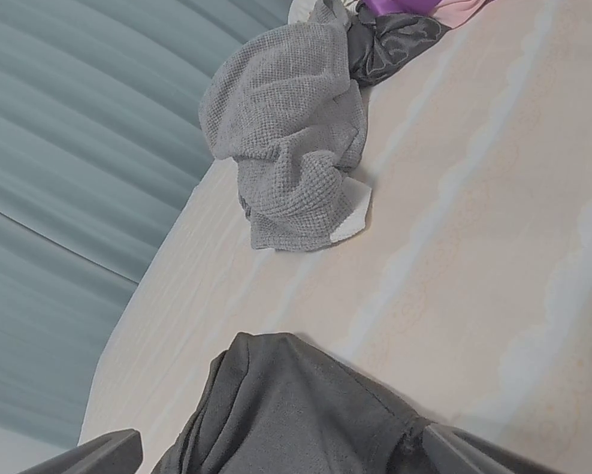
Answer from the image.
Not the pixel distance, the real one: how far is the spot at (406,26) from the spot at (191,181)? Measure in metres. 1.23
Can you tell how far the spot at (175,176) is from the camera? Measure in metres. 1.33
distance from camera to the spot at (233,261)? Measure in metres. 0.35
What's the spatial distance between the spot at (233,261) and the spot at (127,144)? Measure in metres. 1.16
